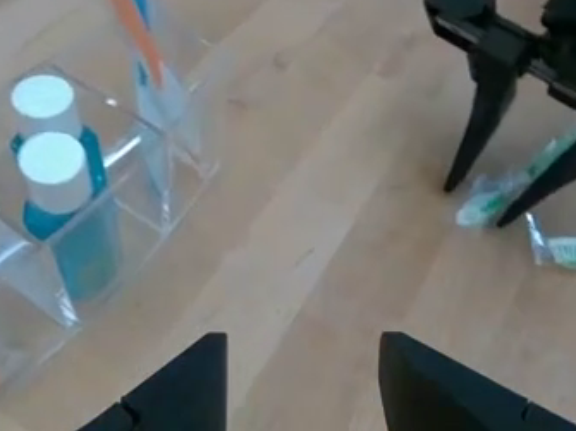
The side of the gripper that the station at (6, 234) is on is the left.
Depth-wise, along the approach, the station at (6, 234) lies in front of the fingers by 109 millimeters.
